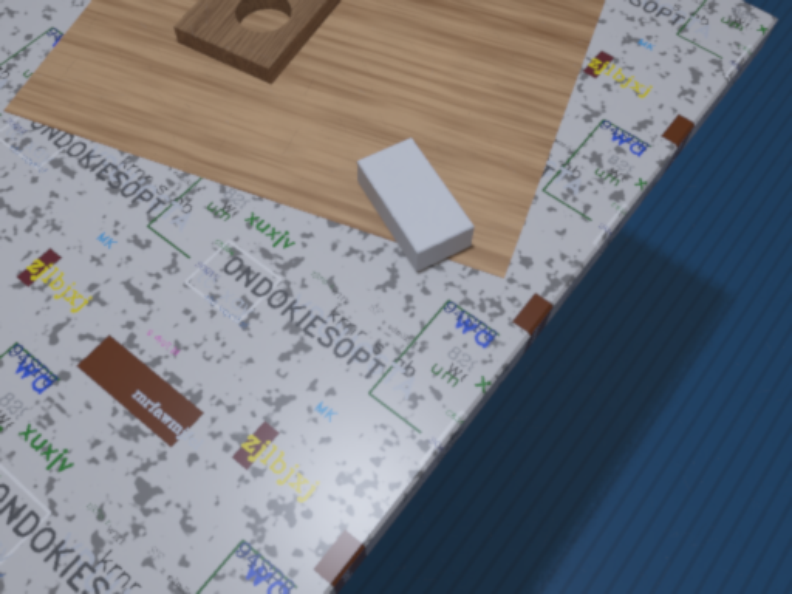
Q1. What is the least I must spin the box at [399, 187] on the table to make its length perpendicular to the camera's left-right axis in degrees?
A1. 31 deg.

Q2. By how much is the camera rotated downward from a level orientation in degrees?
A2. 62 deg.

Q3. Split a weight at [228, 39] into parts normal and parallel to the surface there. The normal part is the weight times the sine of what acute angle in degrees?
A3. 89 deg.

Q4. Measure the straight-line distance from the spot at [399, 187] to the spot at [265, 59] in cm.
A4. 13 cm.

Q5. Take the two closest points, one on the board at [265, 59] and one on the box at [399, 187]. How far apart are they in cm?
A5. 9 cm.

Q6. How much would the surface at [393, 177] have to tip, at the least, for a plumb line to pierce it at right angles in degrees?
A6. 0 deg.

